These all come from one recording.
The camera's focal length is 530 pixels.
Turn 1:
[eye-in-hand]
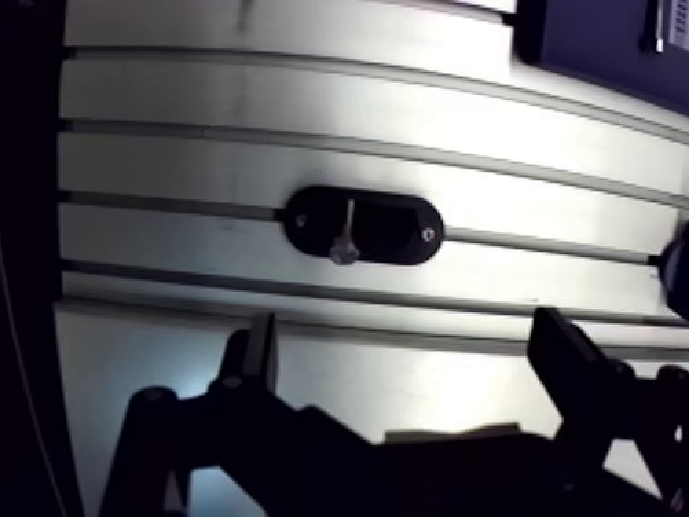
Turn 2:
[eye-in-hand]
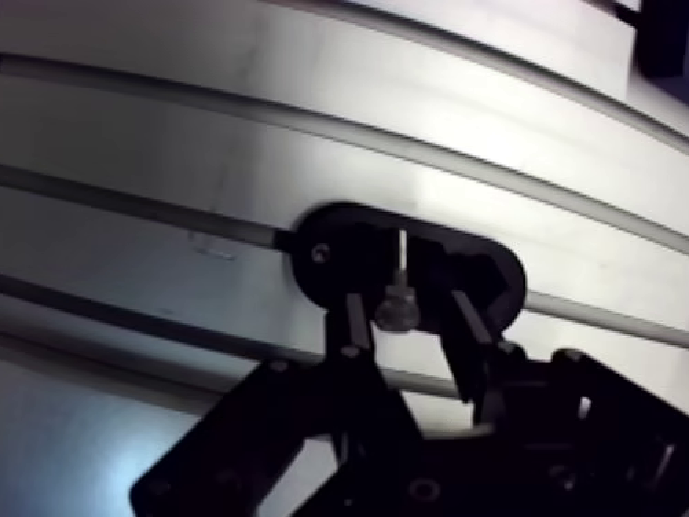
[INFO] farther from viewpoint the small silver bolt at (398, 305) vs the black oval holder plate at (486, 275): The black oval holder plate
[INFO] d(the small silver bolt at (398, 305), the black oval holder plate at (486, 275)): 63 millimeters
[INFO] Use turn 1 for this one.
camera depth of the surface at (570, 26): 306 millimeters
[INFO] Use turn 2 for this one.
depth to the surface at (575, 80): 216 millimeters
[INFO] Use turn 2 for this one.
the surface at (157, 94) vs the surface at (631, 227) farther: The surface at (631, 227)
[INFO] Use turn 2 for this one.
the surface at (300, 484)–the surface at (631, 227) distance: 206 millimeters
